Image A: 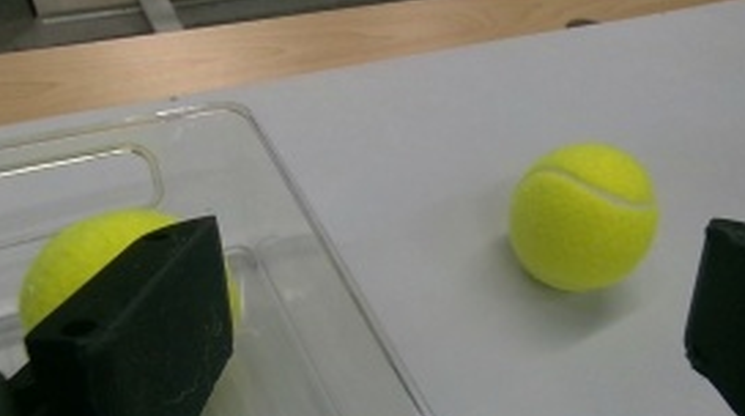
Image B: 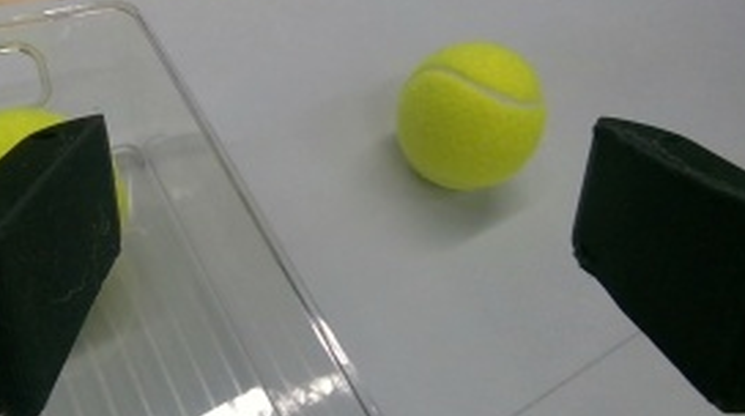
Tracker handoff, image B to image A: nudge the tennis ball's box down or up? Down
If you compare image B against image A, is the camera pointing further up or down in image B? Down
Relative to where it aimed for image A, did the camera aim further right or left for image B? Right
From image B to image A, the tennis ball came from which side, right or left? Left
